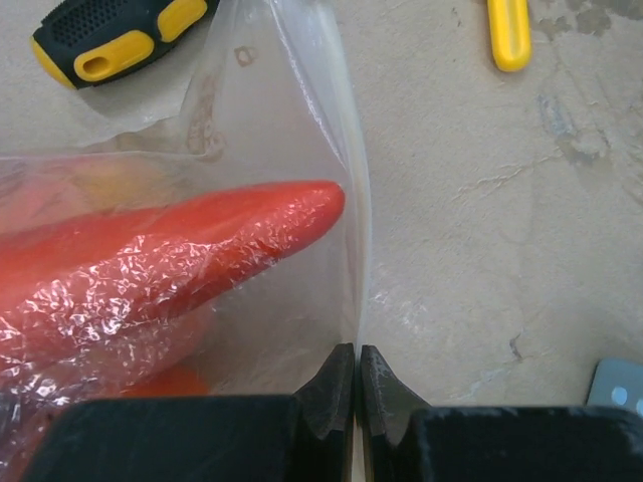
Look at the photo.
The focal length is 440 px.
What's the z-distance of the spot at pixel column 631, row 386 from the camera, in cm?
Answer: Around 17.9 cm.
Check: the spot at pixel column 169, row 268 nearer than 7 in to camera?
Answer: Yes.
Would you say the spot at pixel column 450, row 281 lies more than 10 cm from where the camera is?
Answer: Yes.
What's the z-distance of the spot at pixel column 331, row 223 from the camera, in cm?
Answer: Around 10.5 cm.
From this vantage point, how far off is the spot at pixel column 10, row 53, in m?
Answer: Around 0.185 m.
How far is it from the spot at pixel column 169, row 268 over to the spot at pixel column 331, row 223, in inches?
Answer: Around 1.5 in.
